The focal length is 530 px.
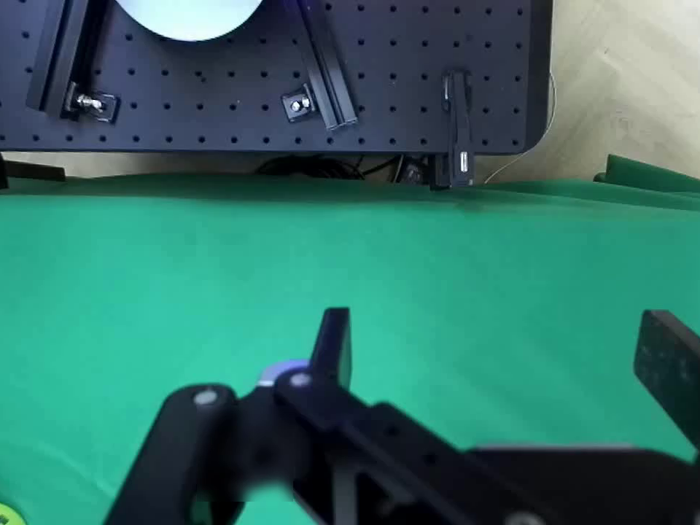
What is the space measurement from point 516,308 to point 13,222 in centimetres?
50.6

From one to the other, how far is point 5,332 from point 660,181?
33.29 inches

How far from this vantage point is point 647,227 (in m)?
0.532

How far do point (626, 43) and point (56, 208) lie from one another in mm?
1254

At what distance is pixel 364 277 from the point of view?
54.8cm

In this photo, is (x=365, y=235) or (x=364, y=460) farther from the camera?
(x=365, y=235)

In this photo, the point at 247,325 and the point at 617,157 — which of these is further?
the point at 617,157

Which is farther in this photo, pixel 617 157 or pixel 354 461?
pixel 617 157

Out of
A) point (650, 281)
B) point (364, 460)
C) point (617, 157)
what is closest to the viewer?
point (364, 460)

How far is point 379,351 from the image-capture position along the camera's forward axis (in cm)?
55.8

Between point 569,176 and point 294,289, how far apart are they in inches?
38.50

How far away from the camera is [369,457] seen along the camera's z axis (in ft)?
0.281

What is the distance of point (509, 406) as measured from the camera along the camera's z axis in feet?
1.847

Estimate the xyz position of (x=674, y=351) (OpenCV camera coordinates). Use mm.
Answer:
(84, 23, 132)

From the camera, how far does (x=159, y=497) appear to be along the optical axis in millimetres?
84

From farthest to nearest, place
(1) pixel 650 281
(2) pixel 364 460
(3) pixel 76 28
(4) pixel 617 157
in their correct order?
(4) pixel 617 157 → (1) pixel 650 281 → (3) pixel 76 28 → (2) pixel 364 460

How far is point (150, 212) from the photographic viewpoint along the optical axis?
54.5 cm

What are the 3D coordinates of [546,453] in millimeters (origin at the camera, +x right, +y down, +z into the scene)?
(35, 34, 92)

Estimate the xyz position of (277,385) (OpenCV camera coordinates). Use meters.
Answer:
(-0.015, 0.026, 0.115)

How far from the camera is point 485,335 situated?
1.815 feet

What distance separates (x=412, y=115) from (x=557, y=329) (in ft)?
0.881

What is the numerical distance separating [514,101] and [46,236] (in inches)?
18.77

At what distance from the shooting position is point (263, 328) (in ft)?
1.830
